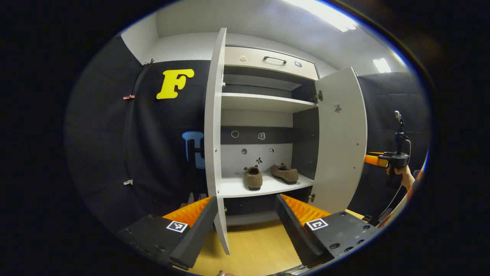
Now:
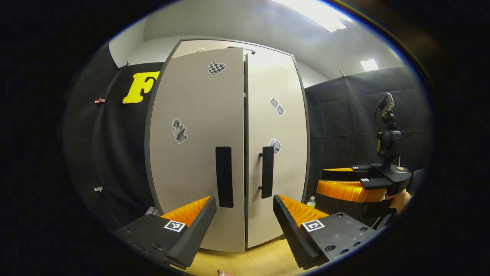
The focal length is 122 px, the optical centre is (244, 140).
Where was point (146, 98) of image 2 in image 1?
[181, 94]
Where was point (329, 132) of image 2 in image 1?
hidden
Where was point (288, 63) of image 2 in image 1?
[312, 71]
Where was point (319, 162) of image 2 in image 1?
hidden
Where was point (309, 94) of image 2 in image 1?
hidden
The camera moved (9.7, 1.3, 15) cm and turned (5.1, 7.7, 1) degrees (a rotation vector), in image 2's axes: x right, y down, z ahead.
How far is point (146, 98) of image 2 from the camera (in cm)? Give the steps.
In image 1: (181, 94)
Lens distortion: too large to triangulate
Depth by eye ≈ 62.9 cm
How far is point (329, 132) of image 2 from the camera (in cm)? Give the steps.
In image 1: hidden, so can't triangulate
Depth by eye ≈ 102.8 cm
